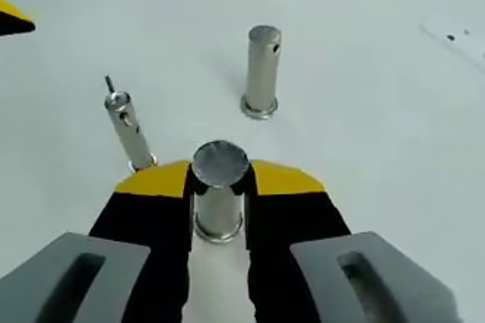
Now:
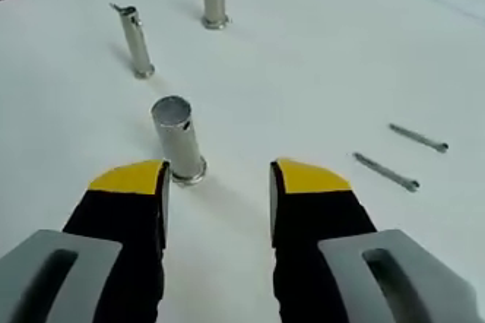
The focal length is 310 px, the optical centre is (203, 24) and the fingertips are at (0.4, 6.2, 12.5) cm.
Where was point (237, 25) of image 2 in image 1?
[286, 109]
